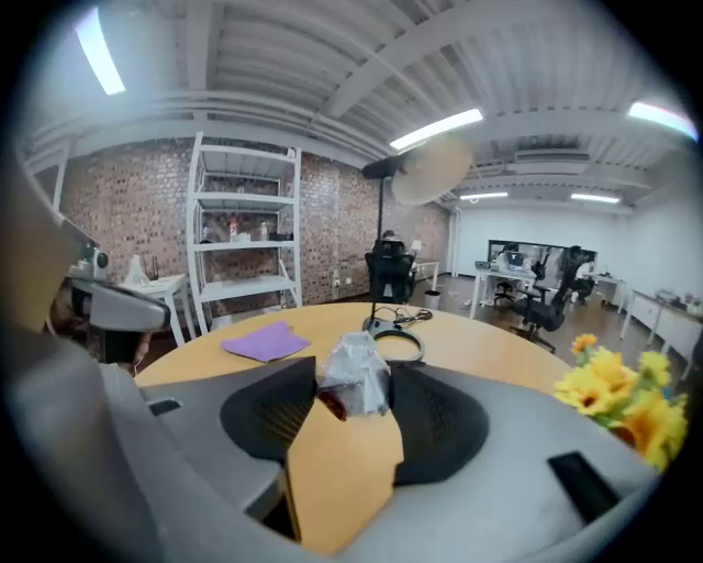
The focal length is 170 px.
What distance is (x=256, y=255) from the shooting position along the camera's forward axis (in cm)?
190.1

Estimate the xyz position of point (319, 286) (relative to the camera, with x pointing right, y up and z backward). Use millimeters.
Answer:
(-487, -79, -2516)

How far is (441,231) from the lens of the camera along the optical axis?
193.08 inches

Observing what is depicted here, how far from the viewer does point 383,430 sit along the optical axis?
0.564 feet

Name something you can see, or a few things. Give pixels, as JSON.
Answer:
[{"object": "crumpled wrapper", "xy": [355, 372]}]

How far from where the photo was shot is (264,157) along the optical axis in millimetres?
1219

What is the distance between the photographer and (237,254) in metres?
1.763

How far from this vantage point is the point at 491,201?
4009mm

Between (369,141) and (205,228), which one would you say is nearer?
(205,228)

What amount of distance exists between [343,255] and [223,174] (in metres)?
2.008

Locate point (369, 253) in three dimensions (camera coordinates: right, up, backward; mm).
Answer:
(199, 295, -1741)

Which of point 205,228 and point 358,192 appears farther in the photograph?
point 358,192

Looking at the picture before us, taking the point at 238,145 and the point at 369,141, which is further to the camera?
the point at 369,141

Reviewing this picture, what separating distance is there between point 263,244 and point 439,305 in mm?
2811

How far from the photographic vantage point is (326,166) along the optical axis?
88.78 inches

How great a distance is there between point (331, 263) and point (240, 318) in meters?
1.497

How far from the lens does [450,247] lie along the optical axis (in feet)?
17.769

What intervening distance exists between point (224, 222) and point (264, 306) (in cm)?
114.7
